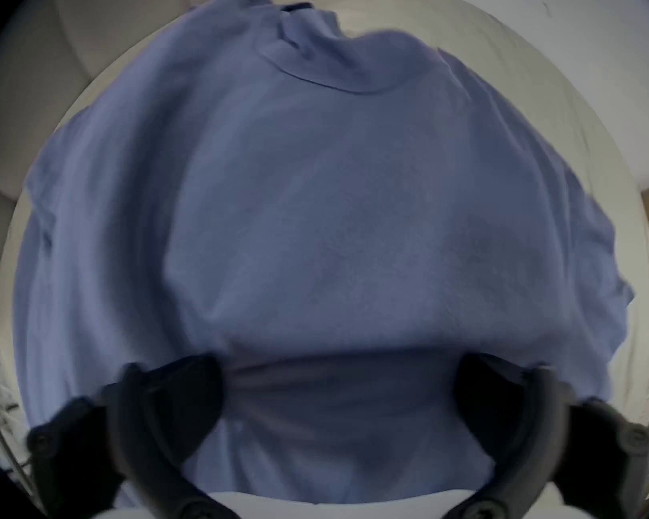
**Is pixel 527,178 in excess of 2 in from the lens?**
yes

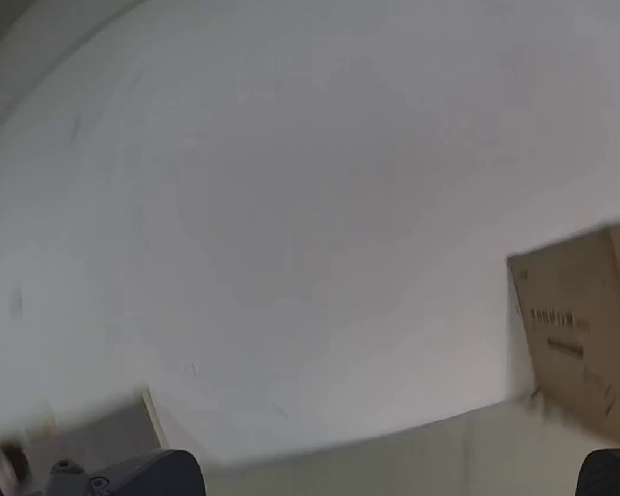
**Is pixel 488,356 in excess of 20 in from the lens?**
yes

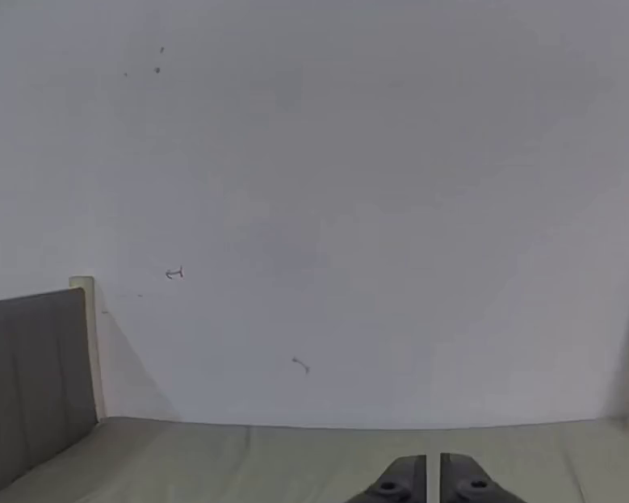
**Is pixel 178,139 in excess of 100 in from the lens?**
no

